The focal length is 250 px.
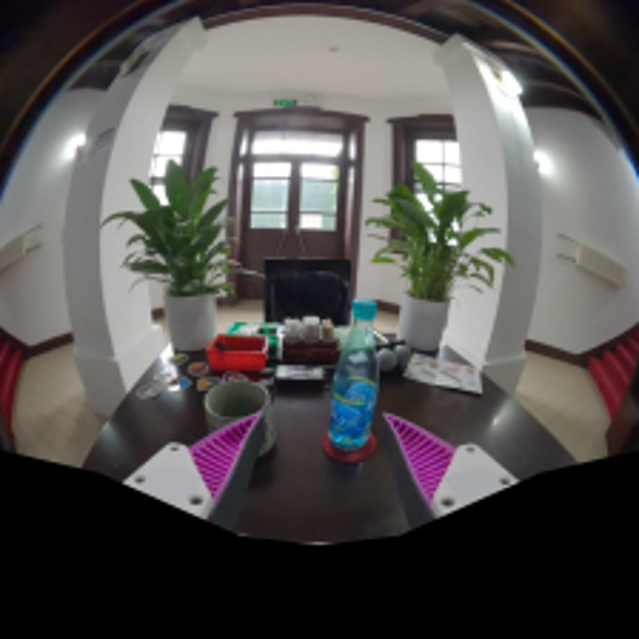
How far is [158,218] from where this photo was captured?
0.42 metres

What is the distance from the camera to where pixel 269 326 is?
2.282 ft

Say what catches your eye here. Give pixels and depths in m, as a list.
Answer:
- dark round counter (300,486): 0.282 m

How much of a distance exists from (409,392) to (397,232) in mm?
3192

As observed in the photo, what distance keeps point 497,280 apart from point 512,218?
0.37 meters

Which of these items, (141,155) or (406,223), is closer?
(406,223)

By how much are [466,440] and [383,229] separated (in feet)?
10.89

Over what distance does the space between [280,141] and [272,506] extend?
4075 millimetres

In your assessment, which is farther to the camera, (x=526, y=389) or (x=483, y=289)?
(x=526, y=389)

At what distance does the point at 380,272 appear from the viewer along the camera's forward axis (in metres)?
3.49

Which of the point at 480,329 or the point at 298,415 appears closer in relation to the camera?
the point at 298,415

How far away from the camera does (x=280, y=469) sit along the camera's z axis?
1.015ft

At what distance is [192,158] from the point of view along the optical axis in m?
2.65

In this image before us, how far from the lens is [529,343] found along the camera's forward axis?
7.738 ft

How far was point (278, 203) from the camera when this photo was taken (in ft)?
11.20

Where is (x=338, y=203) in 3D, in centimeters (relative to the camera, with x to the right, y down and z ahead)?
(25.2, -170.0, 344.1)

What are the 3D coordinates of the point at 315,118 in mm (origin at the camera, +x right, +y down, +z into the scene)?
(-82, -2793, 2635)

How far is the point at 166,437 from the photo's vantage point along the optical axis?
322 mm
